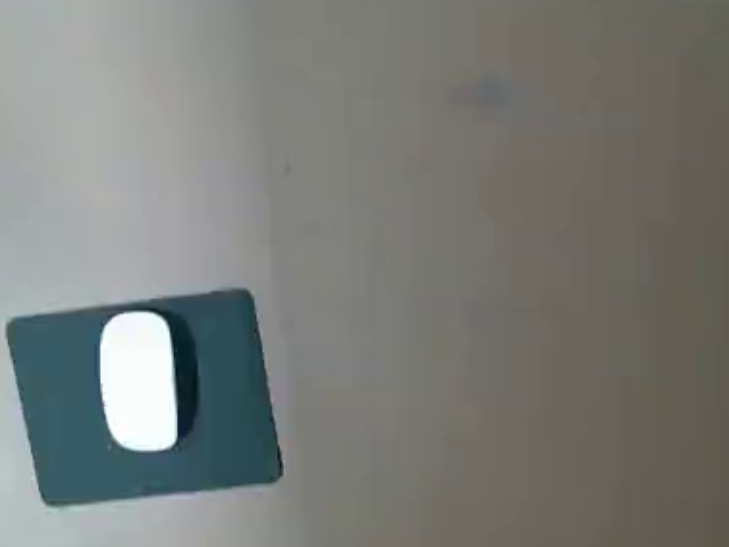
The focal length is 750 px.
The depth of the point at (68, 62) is 23.7 in.
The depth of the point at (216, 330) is 24.0 in.
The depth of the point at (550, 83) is 22.2 in.
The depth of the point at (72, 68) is 23.7 in.
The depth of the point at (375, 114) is 22.8 in.
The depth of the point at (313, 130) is 23.1 in.
